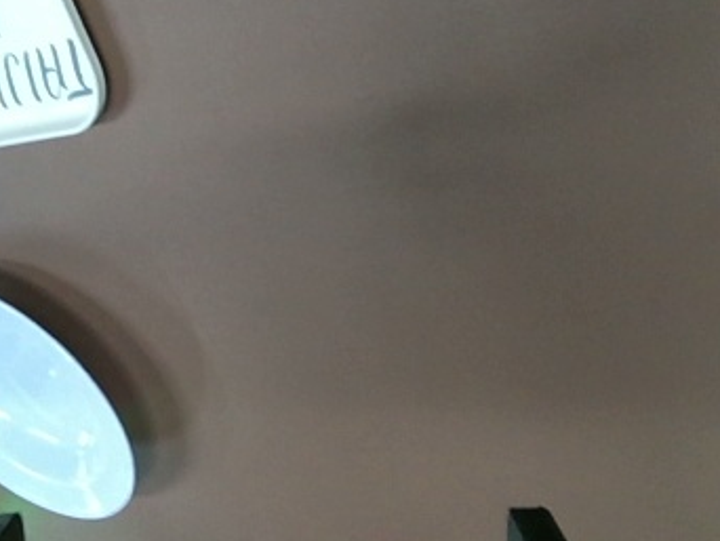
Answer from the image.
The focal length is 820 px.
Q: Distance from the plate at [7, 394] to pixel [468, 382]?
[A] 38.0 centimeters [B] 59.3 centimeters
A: [A] 38.0 centimeters
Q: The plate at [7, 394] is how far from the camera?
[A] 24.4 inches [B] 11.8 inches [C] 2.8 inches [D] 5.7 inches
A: [A] 24.4 inches
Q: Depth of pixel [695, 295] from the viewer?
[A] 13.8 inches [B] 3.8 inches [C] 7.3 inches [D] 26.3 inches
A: [A] 13.8 inches
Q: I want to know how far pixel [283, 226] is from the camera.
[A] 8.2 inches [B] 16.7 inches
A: [B] 16.7 inches
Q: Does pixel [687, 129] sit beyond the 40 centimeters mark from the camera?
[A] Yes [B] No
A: [B] No
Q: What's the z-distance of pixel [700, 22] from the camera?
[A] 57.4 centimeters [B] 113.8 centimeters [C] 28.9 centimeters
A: [C] 28.9 centimeters
